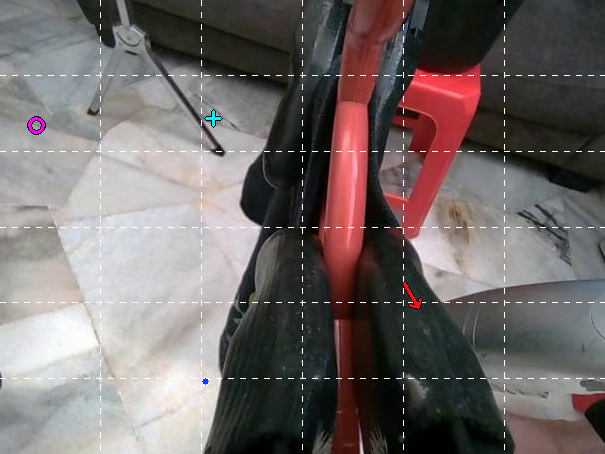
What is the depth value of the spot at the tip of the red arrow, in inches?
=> The camera sees the spot at the tip of the red arrow at a depth of 2.5in.
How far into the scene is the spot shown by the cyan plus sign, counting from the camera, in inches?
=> The spot shown by the cyan plus sign is at a depth of 49.1in.
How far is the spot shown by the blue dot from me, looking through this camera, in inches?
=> The distance from the camera to the spot shown by the blue dot is 33.0in.
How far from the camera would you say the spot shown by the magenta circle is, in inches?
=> Looking through the camera, the spot shown by the magenta circle is about 44.7in away.
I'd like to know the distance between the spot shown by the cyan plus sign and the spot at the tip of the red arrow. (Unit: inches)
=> distance from the spot shown by the cyan plus sign to the spot at the tip of the red arrow is roughly 50.0in
